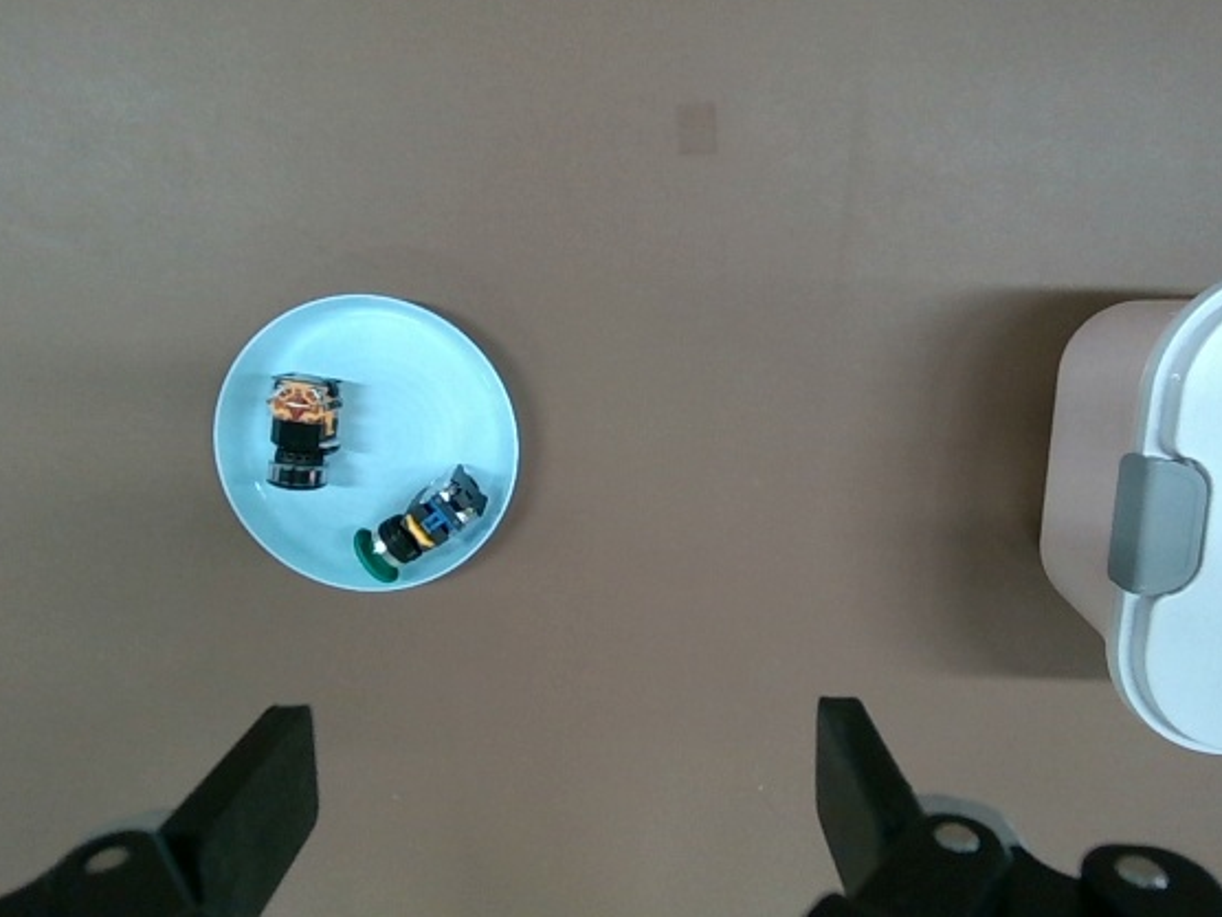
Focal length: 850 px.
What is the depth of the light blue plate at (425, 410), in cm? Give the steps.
True size ≈ 18.6 cm
Opposite edges: (214, 443), (517, 443)
Size in the image = 517 - 214 = 303 px
Distance from the camera = focal length × true size / size in the image = 850 × 18.6 / 303 = 52.2 cm
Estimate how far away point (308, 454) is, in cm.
51.2
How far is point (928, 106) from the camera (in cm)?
50.1
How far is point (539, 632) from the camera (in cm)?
55.7
